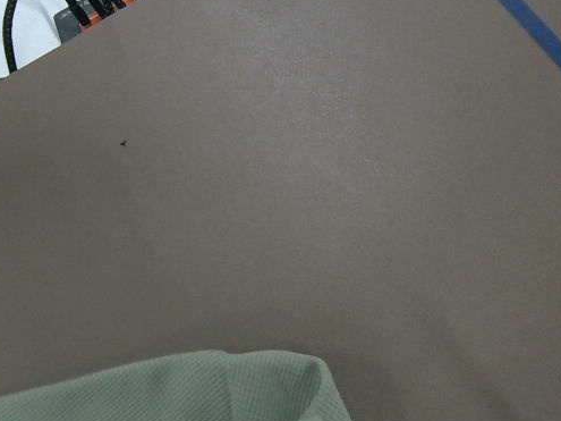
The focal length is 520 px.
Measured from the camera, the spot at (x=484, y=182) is 24.8 centimetres away.
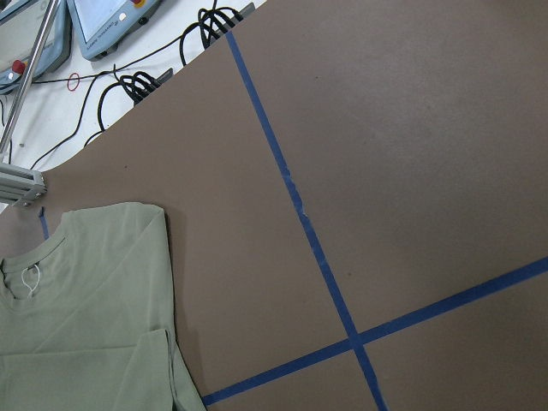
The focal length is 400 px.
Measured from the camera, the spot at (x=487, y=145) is 34.2 centimetres away.
